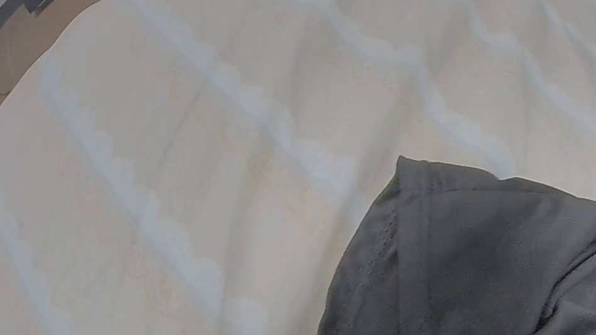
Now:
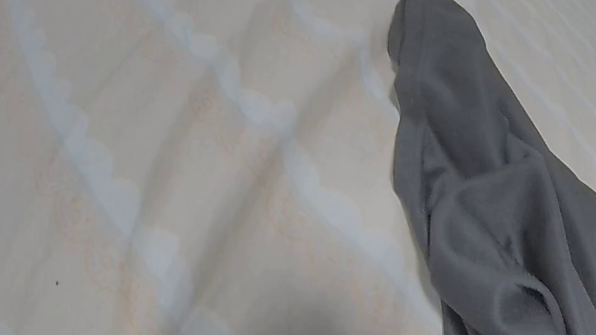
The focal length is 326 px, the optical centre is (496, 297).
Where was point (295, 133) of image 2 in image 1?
[359, 184]
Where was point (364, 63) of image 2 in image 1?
[424, 85]
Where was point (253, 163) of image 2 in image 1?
[322, 225]
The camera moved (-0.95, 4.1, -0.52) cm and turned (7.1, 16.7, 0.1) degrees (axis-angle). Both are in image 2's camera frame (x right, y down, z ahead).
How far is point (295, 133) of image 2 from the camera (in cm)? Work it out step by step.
Match in image 1: (359, 184)
Lens distortion: too large to triangulate
Estimated depth ≈ 13.0 cm
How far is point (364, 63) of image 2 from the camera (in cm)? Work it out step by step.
Match in image 1: (424, 85)
Lens distortion: too large to triangulate
Estimated depth ≈ 16.2 cm
